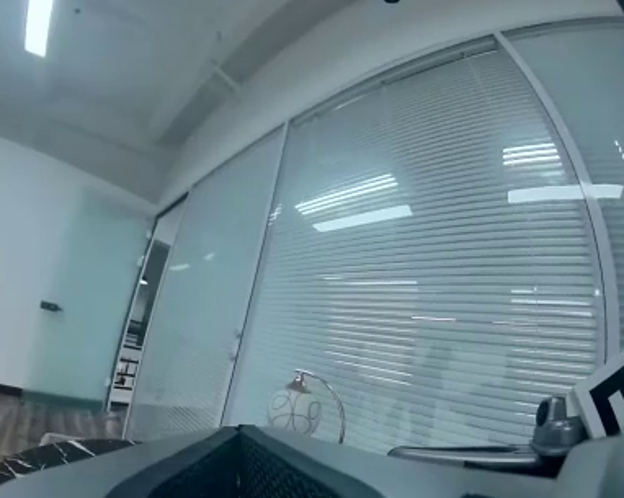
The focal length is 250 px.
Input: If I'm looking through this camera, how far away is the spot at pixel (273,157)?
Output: 133 centimeters
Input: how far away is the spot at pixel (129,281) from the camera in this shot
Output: 216 centimeters
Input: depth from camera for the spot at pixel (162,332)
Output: 137 centimeters
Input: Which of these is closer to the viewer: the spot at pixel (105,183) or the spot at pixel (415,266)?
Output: the spot at pixel (415,266)
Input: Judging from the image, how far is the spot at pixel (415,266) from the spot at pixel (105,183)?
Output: 297 centimeters
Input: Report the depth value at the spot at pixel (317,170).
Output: 111 centimeters
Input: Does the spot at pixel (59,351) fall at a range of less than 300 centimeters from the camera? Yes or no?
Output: yes
